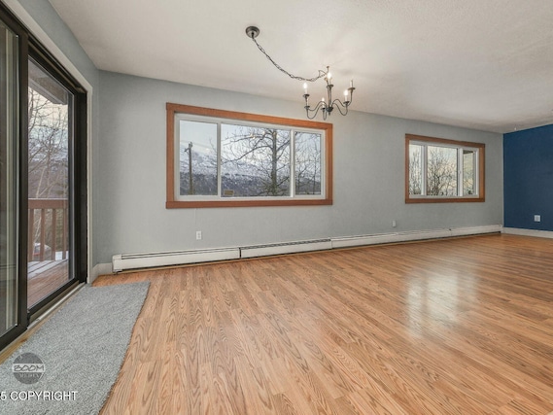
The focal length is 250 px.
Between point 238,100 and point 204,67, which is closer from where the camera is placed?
point 204,67

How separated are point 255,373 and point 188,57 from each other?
3104mm

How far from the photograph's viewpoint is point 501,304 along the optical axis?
6.95 ft

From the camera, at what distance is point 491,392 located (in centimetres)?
116

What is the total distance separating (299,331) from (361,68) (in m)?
3.00

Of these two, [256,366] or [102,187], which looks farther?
[102,187]

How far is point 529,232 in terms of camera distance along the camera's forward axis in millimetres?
5621

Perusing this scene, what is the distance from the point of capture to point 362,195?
4613 millimetres

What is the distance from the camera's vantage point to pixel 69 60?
2.30m

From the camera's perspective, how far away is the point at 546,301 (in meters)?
2.17

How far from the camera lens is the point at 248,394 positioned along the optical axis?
117cm

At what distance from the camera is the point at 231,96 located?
3708 mm

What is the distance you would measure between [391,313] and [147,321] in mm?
1901

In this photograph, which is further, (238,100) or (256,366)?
(238,100)

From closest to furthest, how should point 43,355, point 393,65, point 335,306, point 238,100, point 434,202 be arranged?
1. point 43,355
2. point 335,306
3. point 393,65
4. point 238,100
5. point 434,202

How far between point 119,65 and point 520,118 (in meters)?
6.95

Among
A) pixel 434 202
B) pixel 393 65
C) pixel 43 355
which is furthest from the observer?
pixel 434 202

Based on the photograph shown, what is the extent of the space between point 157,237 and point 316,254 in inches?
94.3

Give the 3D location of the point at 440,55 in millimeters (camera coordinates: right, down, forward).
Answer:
(1821, -1681, 2728)

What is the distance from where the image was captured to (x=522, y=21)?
2.15 m

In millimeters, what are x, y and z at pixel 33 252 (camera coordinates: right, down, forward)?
(-2047, 377, 2134)

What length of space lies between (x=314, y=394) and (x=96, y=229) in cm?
309

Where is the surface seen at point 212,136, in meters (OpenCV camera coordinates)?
(-0.95, -1.05, 3.69)
